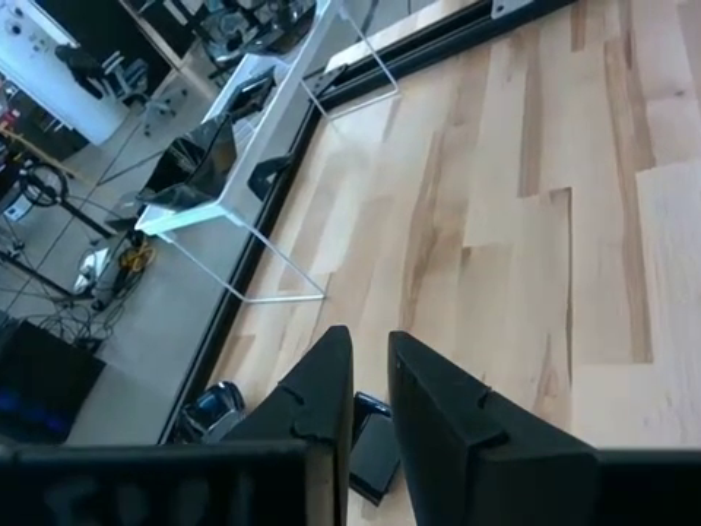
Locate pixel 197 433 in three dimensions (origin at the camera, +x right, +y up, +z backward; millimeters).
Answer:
(-144, -160, -436)

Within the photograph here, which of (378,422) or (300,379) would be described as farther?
(378,422)

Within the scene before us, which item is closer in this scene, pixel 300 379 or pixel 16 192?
pixel 300 379

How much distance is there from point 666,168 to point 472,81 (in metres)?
0.27

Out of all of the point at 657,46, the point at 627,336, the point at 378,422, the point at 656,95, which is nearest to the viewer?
the point at 627,336

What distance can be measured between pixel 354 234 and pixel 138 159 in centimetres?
418.8

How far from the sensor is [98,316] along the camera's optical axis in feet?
10.19

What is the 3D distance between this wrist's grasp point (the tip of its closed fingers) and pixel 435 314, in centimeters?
28.6

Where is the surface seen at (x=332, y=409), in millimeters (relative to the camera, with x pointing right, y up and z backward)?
(-3, -21, -69)

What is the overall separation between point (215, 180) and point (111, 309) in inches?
121.07

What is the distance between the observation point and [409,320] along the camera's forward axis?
399mm

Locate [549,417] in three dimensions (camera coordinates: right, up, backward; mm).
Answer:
(121, -94, -292)

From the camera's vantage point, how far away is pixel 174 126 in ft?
13.63

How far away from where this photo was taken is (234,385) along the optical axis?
441 mm

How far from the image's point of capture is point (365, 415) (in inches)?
13.98

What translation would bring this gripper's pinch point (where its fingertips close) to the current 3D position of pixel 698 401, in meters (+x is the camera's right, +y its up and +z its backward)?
(0.178, -0.053, -0.145)

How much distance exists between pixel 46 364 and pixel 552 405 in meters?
2.77

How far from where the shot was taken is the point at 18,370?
2.29m

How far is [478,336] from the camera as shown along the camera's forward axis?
0.35 meters

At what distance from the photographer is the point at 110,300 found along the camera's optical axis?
122.86 inches

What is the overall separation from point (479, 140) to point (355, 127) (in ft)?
0.72

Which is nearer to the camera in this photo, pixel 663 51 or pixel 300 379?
pixel 300 379

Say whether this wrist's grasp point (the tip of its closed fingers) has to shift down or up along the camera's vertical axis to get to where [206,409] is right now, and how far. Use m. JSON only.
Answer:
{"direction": "down", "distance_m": 0.119}

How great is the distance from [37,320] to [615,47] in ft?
11.72

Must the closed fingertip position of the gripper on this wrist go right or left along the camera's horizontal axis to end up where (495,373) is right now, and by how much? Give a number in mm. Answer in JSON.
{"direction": "right", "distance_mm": 94}

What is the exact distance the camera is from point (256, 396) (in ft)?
1.47

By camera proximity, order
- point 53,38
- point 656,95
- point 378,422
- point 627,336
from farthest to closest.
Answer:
point 53,38 → point 656,95 → point 378,422 → point 627,336
